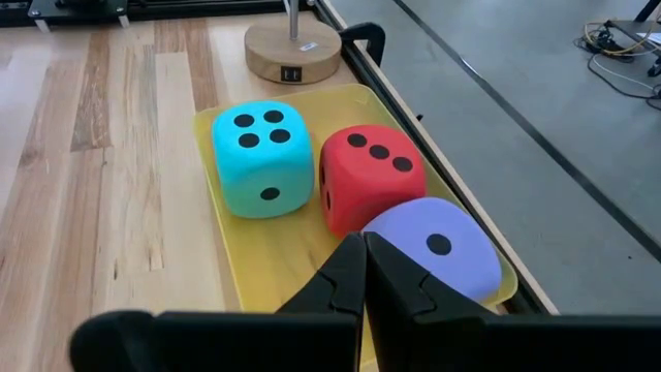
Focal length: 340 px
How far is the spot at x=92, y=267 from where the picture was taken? approximately 27.8 centimeters
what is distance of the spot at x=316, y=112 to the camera approximately 43.2 centimeters
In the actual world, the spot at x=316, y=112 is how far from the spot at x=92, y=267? approximately 28.7 centimeters
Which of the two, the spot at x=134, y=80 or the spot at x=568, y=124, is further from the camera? the spot at x=568, y=124
